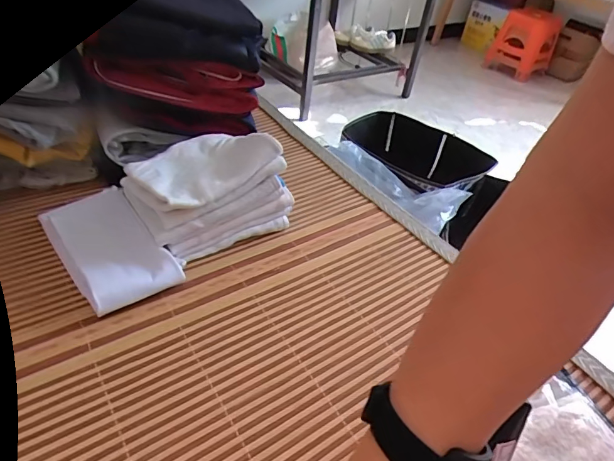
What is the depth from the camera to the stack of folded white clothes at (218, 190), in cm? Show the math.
Edges: (130, 203), (283, 149)
Actual span parallel to the image plane: about 18.4 cm
Span in the image = sqrt((283 - 130)^2 + (203 - 149)^2) = 162 px
Focal length: about 430 px
Distance = focal length * actual span / span in the image = 430 * 18.4 / 162 = 48.8 cm
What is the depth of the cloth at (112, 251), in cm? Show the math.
Edges: (83, 198), (142, 299)
Actual span parallel to the image plane: about 12.4 cm
Span in the image = sqrt((142 - 83)^2 + (299 - 198)^2) = 117 px
Distance = focal length * actual span / span in the image = 430 * 12.4 / 117 = 45.6 cm
